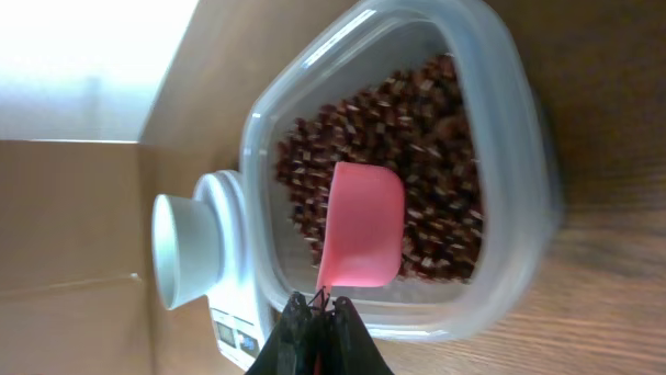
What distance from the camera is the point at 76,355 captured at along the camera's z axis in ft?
3.105

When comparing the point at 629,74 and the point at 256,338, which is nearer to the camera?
the point at 629,74

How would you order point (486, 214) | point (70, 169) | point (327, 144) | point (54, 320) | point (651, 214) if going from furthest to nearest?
point (70, 169)
point (54, 320)
point (327, 144)
point (651, 214)
point (486, 214)

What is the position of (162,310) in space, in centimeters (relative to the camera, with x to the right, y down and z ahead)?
(-41.0, 29.7, 84.9)

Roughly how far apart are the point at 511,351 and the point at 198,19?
58.8 centimetres

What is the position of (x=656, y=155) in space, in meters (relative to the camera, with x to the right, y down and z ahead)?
(0.108, -0.011, 0.120)

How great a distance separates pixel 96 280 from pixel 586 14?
47.53 inches

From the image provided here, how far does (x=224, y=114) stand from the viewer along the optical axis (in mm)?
460

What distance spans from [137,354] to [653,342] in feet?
3.951

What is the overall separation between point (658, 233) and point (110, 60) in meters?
0.817

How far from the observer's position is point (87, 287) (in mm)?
986

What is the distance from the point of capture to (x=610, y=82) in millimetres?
129

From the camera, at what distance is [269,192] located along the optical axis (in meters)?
0.214

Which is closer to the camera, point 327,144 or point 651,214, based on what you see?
point 651,214

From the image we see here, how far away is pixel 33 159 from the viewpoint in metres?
0.976

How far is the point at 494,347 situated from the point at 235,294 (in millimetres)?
271

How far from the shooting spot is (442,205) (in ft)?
0.448

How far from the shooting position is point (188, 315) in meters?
0.649

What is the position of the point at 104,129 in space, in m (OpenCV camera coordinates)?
(-0.654, -0.165, 1.001)

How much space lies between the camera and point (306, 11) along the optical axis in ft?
0.965

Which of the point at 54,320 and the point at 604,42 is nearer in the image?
the point at 604,42

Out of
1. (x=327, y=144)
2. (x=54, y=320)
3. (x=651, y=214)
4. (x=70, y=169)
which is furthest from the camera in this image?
(x=70, y=169)

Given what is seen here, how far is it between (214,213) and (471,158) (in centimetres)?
30.3
